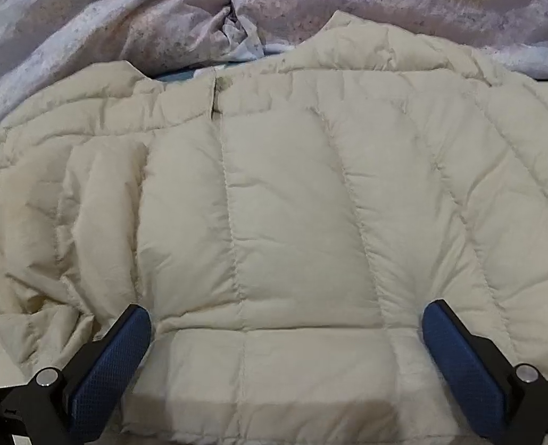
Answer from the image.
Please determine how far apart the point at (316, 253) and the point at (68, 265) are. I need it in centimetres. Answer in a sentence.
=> The segment joining the point at (316, 253) and the point at (68, 265) has a length of 10.5 centimetres.
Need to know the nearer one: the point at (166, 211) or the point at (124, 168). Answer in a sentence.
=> Looking at the point at (166, 211) and the point at (124, 168), the camera sits closer to the point at (166, 211).
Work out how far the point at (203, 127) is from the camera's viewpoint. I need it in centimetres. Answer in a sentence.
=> From the look of it, the point at (203, 127) is 17.2 centimetres from the camera.
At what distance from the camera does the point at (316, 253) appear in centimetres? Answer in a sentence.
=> The image puts the point at (316, 253) at a depth of 11.9 centimetres.
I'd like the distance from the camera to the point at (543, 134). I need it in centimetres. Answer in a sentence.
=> In this image, the depth of the point at (543, 134) is roughly 11.9 centimetres.
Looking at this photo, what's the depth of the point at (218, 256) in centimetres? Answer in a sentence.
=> Relative to the camera, the point at (218, 256) sits at a depth of 12.2 centimetres.
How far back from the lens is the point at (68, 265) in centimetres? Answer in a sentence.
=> The point at (68, 265) has a depth from the camera of 12.2 centimetres.
